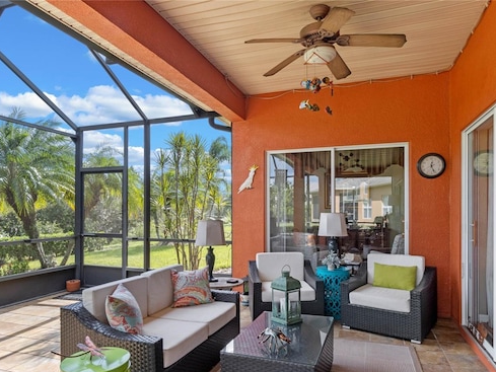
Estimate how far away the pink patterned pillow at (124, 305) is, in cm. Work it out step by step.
Endpoints: (118, 284), (137, 334)
True span: about 38.8 cm
Span in the image = sqrt((137 - 118)^2 + (334 - 284)^2) = 53 px
Focal length: about 350 px
Depth = focal length * true span / span in the image = 350 * 38.8 / 53 = 256.2 cm
